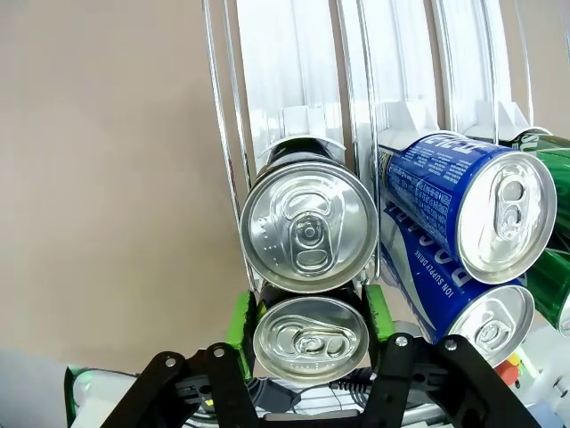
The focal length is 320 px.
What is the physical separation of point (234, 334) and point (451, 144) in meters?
0.124

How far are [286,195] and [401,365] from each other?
0.233ft

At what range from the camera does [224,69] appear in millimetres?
214

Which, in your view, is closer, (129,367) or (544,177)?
(544,177)

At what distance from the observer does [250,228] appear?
12.2 cm

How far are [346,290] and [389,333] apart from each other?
0.031 m

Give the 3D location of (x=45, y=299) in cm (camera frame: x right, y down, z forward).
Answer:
(-26.7, 9.2, 28.4)

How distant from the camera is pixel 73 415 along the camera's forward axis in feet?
1.372

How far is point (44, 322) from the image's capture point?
296 millimetres

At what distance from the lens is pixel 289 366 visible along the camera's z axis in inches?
5.20

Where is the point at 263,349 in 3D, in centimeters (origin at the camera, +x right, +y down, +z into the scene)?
(-0.9, 5.6, 13.0)

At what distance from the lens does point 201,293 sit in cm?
27.4

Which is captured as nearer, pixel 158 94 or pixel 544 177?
pixel 544 177

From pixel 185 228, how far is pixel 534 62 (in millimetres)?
344

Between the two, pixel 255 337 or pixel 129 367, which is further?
pixel 129 367

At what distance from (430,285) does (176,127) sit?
0.201m

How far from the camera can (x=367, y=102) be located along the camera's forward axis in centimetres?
21.4

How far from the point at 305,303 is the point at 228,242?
0.144m

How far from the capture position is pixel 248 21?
19.6cm

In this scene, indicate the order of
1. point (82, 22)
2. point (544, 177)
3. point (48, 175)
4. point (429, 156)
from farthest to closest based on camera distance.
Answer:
1. point (48, 175)
2. point (82, 22)
3. point (429, 156)
4. point (544, 177)

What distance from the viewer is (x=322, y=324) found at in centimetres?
12.7

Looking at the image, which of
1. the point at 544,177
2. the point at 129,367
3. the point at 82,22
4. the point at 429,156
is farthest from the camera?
the point at 129,367

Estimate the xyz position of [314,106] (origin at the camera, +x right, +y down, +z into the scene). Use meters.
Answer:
(0.021, -0.077, 0.216)
